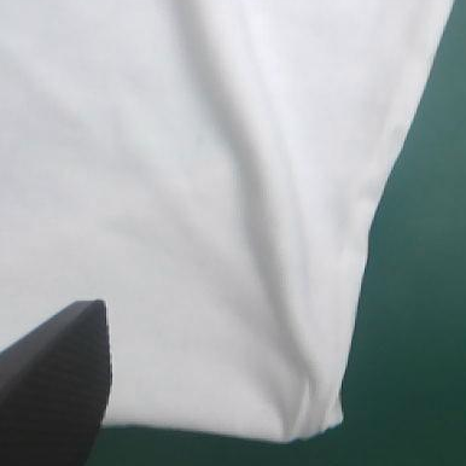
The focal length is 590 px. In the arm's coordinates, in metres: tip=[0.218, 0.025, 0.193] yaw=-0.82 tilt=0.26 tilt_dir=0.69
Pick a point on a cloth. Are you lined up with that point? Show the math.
Cloth: pixel (157, 120)
Going straight down, the gripper lands at: (286, 243)
Gap right in the image ≈ -0.050 m
Gap up in the image ≈ 0.046 m
Image right, in the arm's axes = (cos(yaw), sin(yaw)) = (cos(-0.82), sin(-0.82)) = (0.682, -0.731)
Image up, in the arm's axes = (-sin(yaw), cos(yaw)) = (0.731, 0.682)
Move = gap right × image right + gap up × image up = -0.050 × (0.682, -0.731) + 0.046 × (0.731, 0.682) = (0.000, 0.068) m
Target = tip + move = (0.218, 0.025) + (0.000, 0.068) = (0.218, 0.093) m
Length of the move = √(0.000² + 0.068²) = 0.068 m
Lined up (within 0.02 m)? 0.068 ≥ 0.02, so no
